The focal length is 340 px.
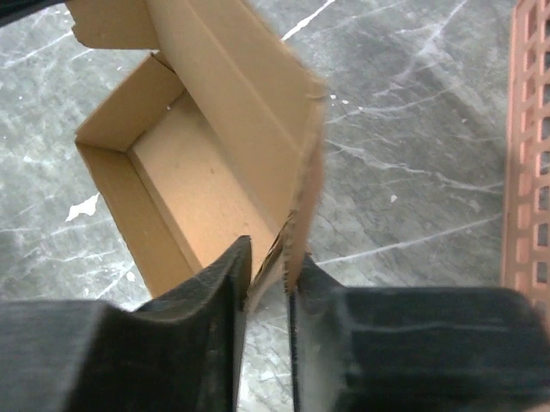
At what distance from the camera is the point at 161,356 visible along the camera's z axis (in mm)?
50

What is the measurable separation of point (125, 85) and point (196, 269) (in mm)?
148

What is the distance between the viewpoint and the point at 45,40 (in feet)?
1.16

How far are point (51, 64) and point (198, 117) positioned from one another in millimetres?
191

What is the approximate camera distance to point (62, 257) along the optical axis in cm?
30.9

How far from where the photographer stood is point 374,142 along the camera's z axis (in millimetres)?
255

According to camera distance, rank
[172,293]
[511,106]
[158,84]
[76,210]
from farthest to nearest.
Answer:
[76,210] > [158,84] > [511,106] > [172,293]

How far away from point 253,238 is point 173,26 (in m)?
0.15

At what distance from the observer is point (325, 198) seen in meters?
0.26

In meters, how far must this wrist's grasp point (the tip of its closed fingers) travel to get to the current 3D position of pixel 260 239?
0.11

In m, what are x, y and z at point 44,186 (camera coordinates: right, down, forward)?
(-0.231, -0.016, 0.326)

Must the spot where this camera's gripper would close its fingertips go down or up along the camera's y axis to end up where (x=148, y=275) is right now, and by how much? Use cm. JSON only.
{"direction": "down", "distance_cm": 3.2}

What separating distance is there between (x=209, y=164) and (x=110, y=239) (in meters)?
0.12

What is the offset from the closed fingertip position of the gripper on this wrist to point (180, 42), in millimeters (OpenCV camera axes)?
(-51, -104, 31)

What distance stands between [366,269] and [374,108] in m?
0.12

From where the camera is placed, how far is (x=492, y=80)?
241mm

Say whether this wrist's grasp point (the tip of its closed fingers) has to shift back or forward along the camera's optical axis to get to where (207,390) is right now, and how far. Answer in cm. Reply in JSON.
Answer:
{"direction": "back", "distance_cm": 7.8}

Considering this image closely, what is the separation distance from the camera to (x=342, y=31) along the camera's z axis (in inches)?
10.76

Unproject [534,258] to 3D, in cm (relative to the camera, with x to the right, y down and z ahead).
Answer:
(14.0, 3.1, 18.5)

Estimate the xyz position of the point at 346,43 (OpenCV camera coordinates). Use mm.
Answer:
(53, -129, 271)

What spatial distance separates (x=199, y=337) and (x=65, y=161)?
12.90 inches

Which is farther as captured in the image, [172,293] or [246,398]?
[246,398]

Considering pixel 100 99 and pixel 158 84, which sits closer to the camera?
pixel 158 84

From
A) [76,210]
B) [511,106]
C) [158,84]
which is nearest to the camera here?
[511,106]

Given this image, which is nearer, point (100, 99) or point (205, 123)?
point (205, 123)

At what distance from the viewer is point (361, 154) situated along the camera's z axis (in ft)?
0.84

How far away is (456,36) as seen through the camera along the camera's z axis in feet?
0.82
